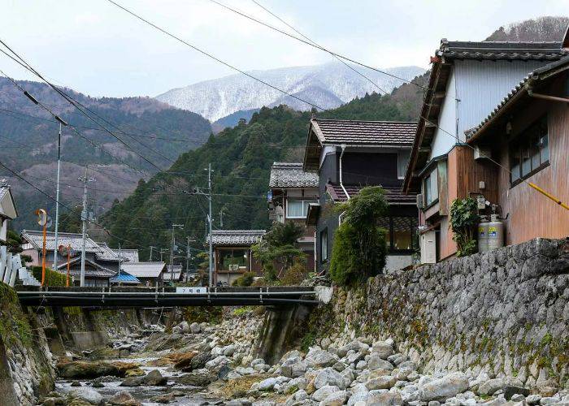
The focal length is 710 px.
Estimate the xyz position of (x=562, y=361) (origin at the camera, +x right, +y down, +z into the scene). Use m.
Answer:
(4.91, 2.80, 12.47)

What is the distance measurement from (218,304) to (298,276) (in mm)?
7825

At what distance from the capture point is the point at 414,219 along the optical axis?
105 ft

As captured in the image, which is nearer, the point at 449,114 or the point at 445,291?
the point at 445,291

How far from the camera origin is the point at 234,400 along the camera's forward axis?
22.5m

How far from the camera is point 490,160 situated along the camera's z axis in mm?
21016

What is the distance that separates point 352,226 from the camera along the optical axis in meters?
27.4

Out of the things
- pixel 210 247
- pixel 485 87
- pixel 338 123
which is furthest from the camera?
pixel 210 247

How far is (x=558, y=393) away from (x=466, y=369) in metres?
3.93

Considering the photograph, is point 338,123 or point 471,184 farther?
point 338,123

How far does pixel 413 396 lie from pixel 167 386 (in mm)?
16147

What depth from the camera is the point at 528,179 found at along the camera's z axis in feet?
61.0

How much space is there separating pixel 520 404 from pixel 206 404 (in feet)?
43.7

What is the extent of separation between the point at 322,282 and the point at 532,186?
1584 cm

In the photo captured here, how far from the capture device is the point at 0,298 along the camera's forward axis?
24.0m

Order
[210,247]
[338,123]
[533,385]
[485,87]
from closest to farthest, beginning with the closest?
[533,385] < [485,87] < [338,123] < [210,247]

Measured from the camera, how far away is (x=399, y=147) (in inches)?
1387

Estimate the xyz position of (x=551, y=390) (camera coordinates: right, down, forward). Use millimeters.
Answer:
(4597, 3239, 12164)

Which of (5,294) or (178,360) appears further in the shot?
(178,360)

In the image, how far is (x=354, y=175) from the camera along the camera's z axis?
35.3 m

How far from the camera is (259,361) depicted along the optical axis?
30.2m

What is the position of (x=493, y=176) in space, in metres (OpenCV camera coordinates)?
(6.38, -0.81, 21.55)

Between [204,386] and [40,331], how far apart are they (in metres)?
7.68
